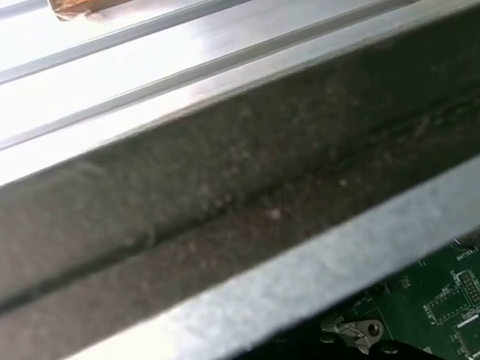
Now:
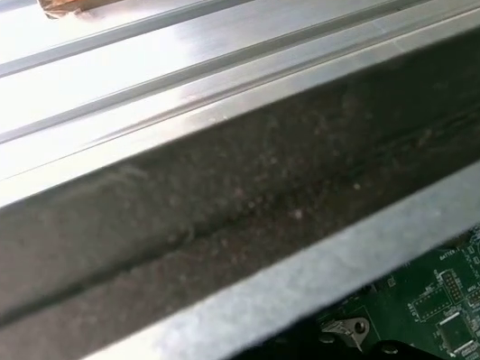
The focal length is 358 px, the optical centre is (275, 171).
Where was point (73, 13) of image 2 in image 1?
[83, 14]
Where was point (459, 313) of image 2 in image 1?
[478, 316]
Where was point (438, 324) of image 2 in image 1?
[456, 327]
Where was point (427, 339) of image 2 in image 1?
[444, 343]
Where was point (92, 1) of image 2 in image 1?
[101, 2]
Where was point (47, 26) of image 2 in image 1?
[58, 28]
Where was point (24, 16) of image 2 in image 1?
[37, 19]
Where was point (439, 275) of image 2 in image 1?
[457, 276]
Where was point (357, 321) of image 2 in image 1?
[371, 323]
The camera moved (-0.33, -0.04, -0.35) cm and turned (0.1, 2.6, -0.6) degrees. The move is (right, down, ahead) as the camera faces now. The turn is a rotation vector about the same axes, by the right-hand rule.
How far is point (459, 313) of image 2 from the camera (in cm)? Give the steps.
In image 1: (478, 316)
Lens distortion: small
Corrected for the turn = (478, 316) rotated by (-0.1, -2.6, 0.6) degrees = (456, 315)
Parallax in x = 456 - 459 = -3 px, too small to triangulate
Depth ≈ 18.4 cm
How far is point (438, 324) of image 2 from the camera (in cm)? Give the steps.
In image 1: (456, 327)
Lens distortion: small
Corrected for the turn = (456, 327) rotated by (-0.1, -2.6, 0.6) degrees = (435, 326)
Parallax in x = 435 - 438 = -3 px, too small to triangulate
Depth ≈ 18.1 cm
